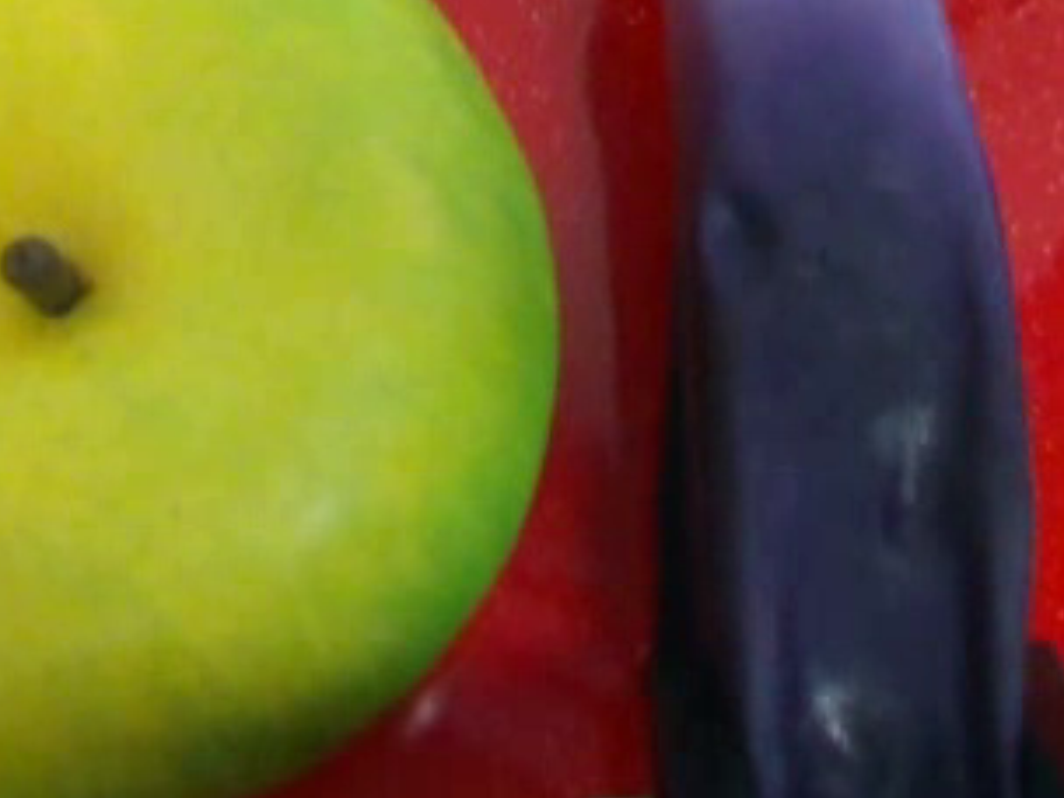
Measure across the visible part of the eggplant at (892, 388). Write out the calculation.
Actual size: about 2.8 cm
Opposite edges: (673, 407), (1018, 378)
Apparent size = sqrt((1018 - 673)^2 + (407 - 378)^2) = 346 px
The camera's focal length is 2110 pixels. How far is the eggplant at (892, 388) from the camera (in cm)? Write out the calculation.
Depth = focal length * actual size / apparent size = 2110 * 2.8 / 346 = 17.1 cm
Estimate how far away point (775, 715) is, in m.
0.167
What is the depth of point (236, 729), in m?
0.161
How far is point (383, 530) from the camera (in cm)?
16.1
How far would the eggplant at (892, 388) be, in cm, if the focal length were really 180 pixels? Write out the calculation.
Depth = focal length * actual size / apparent size = 180 * 2.8 / 346 = 1.5 cm
